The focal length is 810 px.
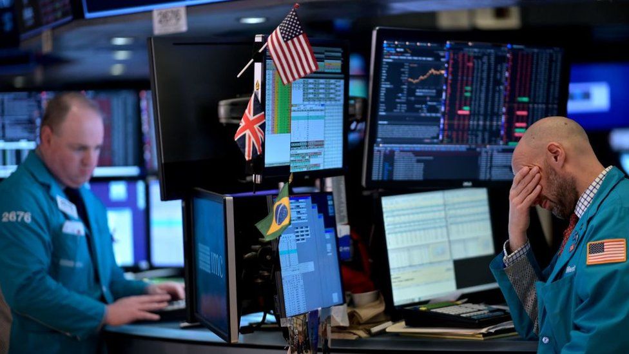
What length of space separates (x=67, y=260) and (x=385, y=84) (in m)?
1.49

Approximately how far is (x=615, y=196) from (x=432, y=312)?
0.98m

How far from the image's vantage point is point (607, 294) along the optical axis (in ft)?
7.16

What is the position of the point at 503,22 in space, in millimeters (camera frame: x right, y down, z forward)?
(923, -754, 3955)

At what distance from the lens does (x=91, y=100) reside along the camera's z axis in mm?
3834

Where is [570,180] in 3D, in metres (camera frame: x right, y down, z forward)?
(0.78, 0.01, 2.47)

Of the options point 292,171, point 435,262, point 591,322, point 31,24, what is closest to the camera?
point 591,322

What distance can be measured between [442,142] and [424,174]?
0.15m

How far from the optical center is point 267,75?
2566mm

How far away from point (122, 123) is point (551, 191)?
9.05ft

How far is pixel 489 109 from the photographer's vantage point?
11.1ft

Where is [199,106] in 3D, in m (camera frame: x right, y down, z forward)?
(-0.41, -0.25, 2.87)

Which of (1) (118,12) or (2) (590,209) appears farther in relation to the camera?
(1) (118,12)

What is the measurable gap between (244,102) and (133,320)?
1.10m

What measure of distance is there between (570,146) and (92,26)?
6.72 feet

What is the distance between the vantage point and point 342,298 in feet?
9.34

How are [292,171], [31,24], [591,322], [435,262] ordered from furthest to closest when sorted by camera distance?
[31,24] > [435,262] > [292,171] > [591,322]

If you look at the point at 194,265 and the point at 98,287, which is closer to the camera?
the point at 194,265

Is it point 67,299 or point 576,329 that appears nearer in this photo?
point 576,329

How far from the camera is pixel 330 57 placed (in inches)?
113

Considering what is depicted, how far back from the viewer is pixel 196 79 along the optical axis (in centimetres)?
287

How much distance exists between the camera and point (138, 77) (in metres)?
4.74

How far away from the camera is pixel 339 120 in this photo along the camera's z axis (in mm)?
2953
